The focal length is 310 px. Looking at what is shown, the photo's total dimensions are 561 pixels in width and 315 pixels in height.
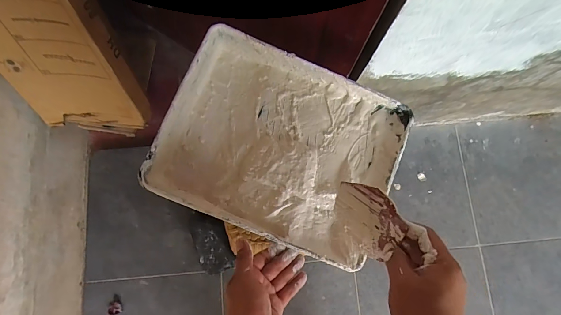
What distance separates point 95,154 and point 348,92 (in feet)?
2.702

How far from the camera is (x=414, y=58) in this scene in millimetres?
589

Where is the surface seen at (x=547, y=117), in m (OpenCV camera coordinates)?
(0.864, -0.131, 0.999)

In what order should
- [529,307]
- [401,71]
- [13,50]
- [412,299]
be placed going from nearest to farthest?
[412,299], [401,71], [13,50], [529,307]

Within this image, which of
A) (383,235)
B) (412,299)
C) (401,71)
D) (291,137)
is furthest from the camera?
(401,71)

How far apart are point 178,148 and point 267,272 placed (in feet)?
0.828

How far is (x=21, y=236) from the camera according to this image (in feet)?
2.813

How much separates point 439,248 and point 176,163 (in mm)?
404

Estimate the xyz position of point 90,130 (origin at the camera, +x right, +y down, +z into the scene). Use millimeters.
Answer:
(-607, -87, 989)

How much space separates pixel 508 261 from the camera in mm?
932

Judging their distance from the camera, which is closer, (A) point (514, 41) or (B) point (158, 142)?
(B) point (158, 142)

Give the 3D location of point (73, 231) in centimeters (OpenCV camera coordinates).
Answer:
(-62.8, 22.6, 93.8)

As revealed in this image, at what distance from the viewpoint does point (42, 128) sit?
3.140 ft

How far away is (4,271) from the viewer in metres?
0.795

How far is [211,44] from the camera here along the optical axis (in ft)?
1.601

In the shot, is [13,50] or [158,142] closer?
[158,142]

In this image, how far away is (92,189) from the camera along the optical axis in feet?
3.094

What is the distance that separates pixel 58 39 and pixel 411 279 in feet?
2.831

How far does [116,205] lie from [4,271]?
29.6 centimetres

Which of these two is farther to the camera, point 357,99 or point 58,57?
point 58,57

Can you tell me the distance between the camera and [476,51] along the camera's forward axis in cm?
57.5

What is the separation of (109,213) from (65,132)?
317mm

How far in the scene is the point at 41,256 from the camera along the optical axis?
914mm
